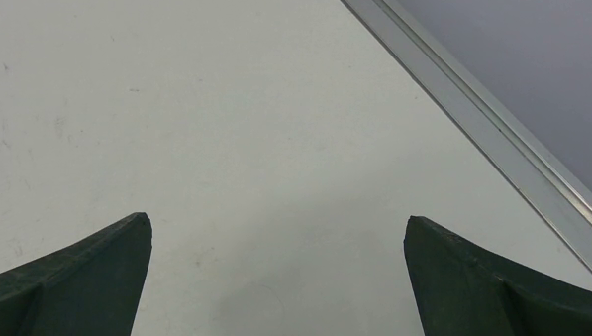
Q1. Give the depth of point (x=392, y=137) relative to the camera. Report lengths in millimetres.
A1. 282mm

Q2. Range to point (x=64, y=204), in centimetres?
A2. 25.3cm

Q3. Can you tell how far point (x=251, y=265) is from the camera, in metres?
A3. 0.235m

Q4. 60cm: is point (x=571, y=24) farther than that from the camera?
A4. No

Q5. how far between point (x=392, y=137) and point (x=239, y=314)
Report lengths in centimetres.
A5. 14.6cm

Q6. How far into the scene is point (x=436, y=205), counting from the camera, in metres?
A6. 0.255m

